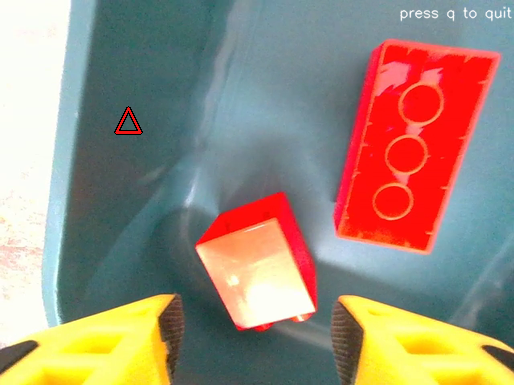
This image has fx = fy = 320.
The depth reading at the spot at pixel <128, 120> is 0.087 m.
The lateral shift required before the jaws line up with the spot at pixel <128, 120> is 0.036 m to the left.
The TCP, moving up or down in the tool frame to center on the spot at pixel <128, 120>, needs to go 0.052 m up.
